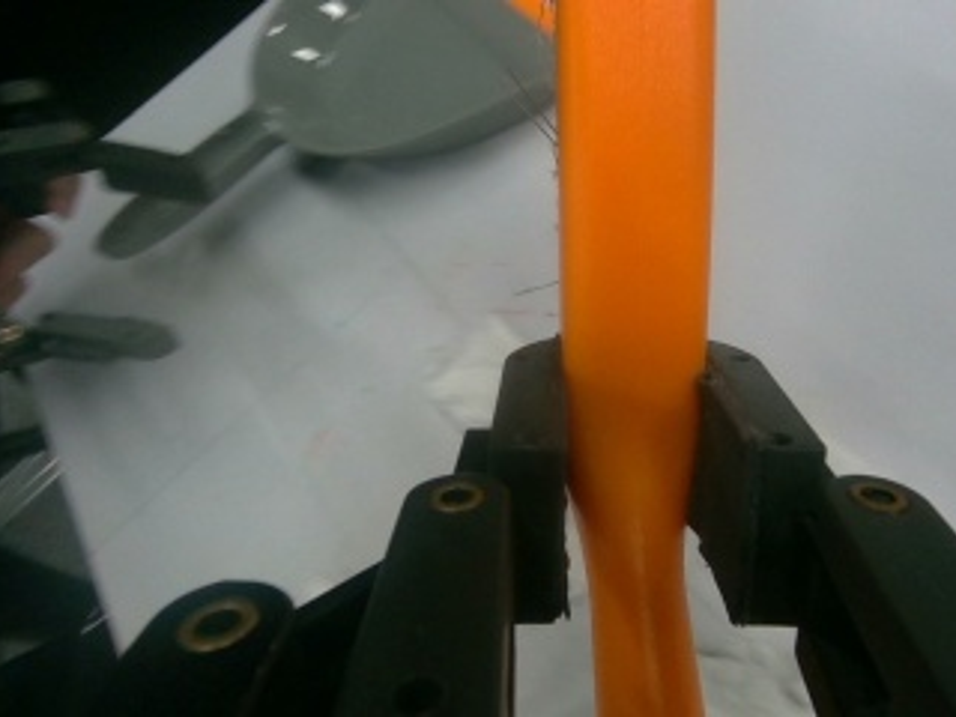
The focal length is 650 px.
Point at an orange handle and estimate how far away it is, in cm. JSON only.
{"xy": [634, 43], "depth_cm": 8.3}
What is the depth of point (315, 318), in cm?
30.3
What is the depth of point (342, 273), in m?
0.31
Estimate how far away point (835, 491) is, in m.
0.07
